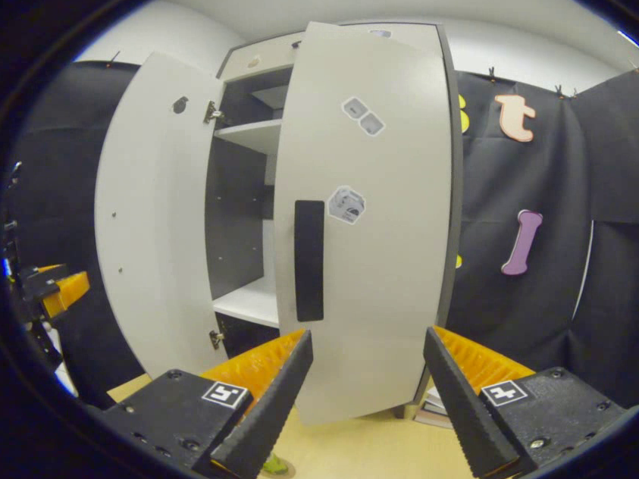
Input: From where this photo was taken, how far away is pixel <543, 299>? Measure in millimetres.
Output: It's roughly 659 mm from the lens.
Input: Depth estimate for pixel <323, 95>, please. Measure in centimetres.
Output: The camera is 26.7 cm from pixel <323, 95>.
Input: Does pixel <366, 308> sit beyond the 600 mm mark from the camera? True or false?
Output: False
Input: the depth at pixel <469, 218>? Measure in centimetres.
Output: Roughly 78.4 cm from the viewpoint.
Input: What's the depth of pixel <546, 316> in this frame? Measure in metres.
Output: It's roughly 0.648 m from the lens.
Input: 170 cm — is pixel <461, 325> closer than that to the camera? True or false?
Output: True
